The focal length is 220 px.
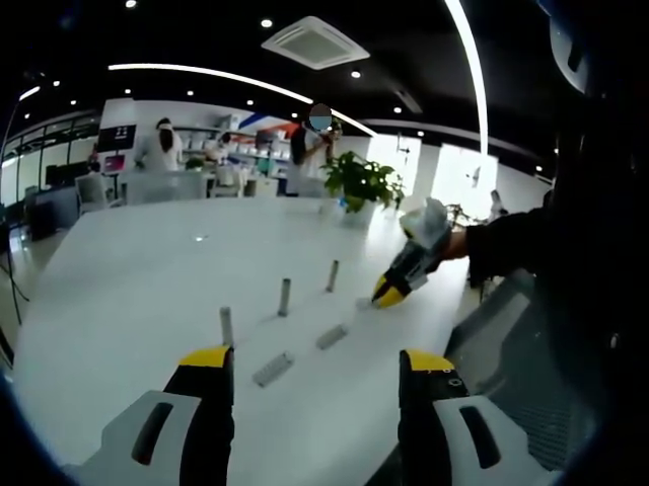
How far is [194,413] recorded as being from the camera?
48 millimetres

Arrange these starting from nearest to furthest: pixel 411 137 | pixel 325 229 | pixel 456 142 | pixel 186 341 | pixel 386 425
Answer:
pixel 386 425, pixel 186 341, pixel 325 229, pixel 456 142, pixel 411 137

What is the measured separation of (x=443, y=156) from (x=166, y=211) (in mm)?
4987

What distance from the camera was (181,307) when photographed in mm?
261

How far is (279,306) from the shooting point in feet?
1.060

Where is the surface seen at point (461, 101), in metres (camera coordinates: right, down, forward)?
(2.363, -2.541, 2.365)

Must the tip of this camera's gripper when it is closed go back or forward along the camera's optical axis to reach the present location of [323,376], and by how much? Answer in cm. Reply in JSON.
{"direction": "forward", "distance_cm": 9.7}

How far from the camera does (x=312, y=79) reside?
3.017 meters

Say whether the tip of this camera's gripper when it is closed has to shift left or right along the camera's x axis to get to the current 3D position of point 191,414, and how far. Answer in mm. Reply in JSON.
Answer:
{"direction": "left", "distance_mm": 48}

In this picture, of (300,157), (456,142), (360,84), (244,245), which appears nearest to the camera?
(244,245)

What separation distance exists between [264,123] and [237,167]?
8.075ft

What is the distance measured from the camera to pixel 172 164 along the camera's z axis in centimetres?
180.5

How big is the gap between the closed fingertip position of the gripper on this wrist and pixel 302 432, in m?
0.110

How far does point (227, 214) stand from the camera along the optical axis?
80.6cm

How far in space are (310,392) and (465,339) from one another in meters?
0.275

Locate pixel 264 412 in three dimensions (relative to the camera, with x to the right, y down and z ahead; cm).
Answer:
(-5.4, 15.1, 15.5)

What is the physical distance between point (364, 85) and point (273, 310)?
414.6 cm

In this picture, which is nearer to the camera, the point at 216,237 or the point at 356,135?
the point at 216,237

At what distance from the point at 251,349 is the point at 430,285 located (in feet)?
1.476

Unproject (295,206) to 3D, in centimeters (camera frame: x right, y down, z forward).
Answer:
(-15.1, -26.5, 121.1)

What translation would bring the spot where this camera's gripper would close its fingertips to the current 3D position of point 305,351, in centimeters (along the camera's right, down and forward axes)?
(-2.3, 6.5, 12.9)

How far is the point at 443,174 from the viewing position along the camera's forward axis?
3.931 metres

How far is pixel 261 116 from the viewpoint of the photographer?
421.2 centimetres

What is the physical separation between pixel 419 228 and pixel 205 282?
0.365 m

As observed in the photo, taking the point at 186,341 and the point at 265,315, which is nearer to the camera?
the point at 186,341

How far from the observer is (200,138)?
3712 millimetres

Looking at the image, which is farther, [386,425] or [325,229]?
[325,229]
